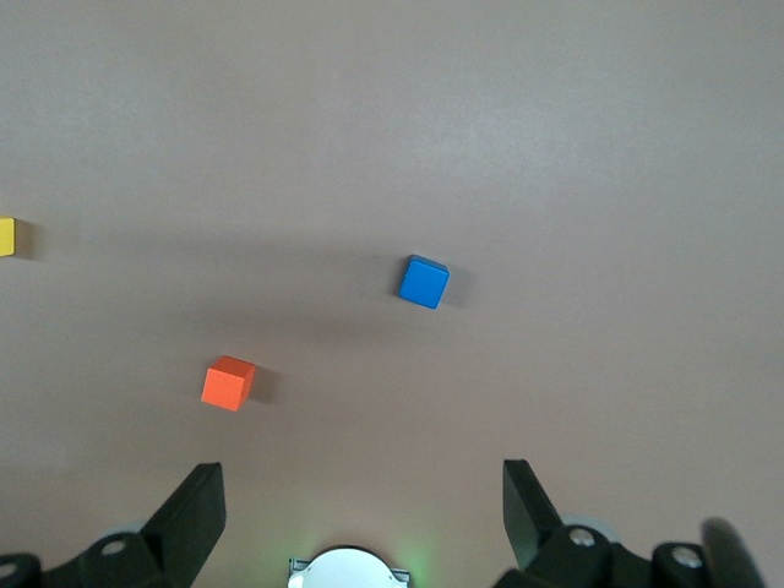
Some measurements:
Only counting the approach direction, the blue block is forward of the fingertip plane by 42cm.
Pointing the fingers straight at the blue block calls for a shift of 5cm to the right and 3cm up.
